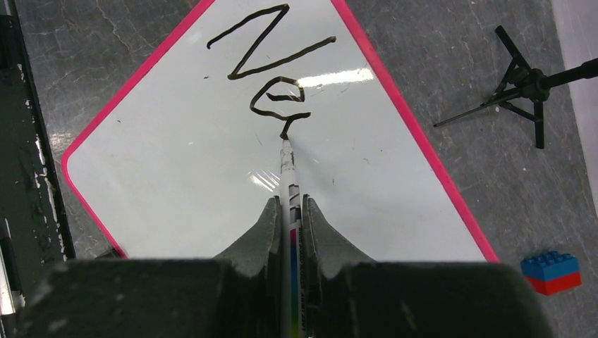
Depth to the white marker at (288, 172), please. Reply in plain English. -> Its depth is about 16.3 centimeters.
I want to know how far the spot at (458, 89) is from the camera. Reply in plain English. -> Roughly 42.2 centimeters.
If you measured straight from the spot at (107, 234) to the white marker at (288, 172) with a ruler, what would you get? Reply in plain English. -> 21.6 centimeters
